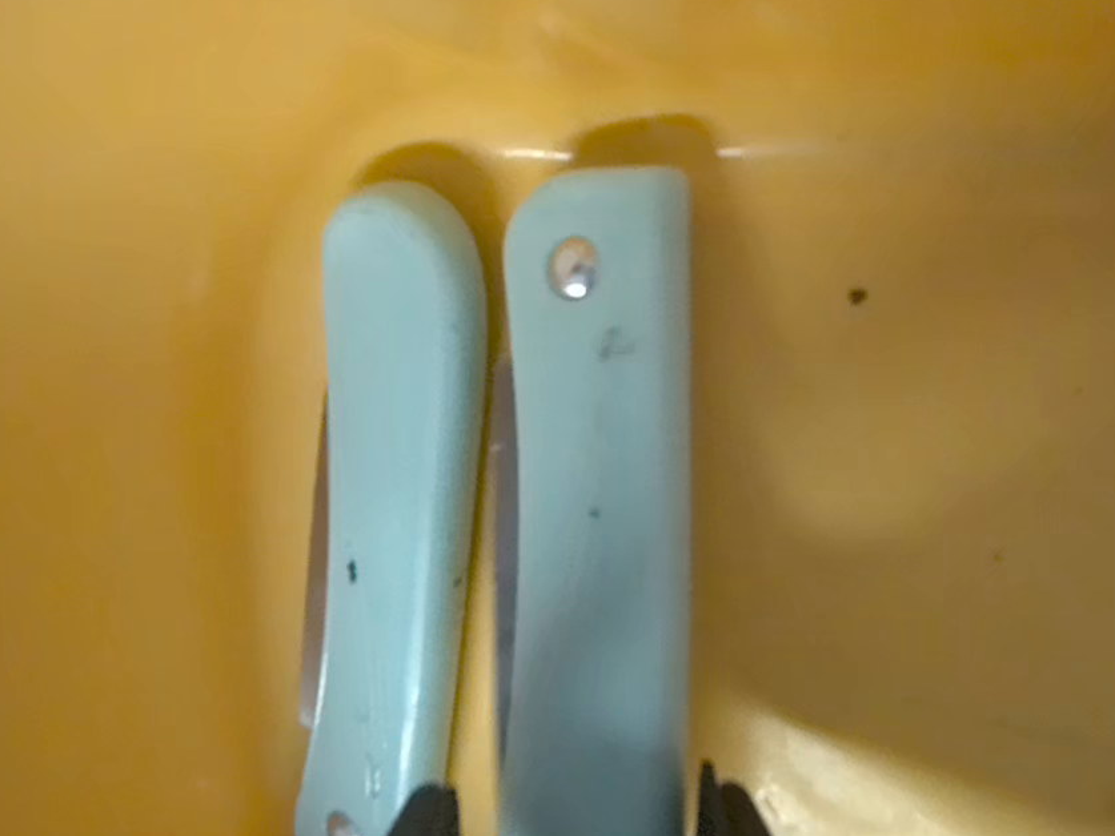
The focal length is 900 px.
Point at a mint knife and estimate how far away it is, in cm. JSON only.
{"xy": [596, 521], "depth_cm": 9.5}
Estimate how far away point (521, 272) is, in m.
0.101
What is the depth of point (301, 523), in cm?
12.5
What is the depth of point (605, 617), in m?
0.094
